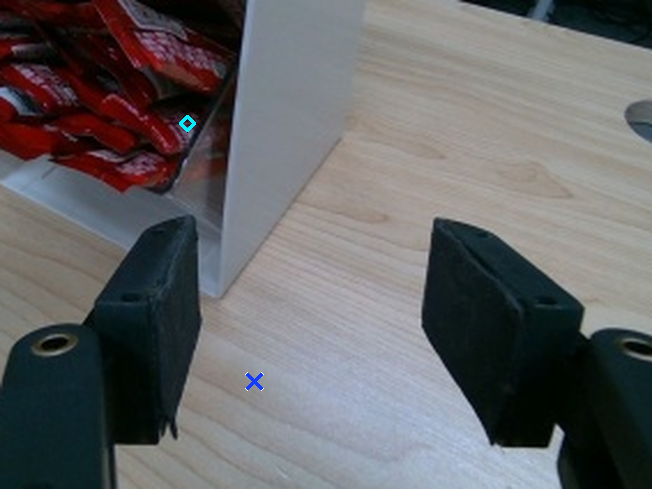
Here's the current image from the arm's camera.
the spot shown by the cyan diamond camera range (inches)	6
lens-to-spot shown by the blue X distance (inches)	8
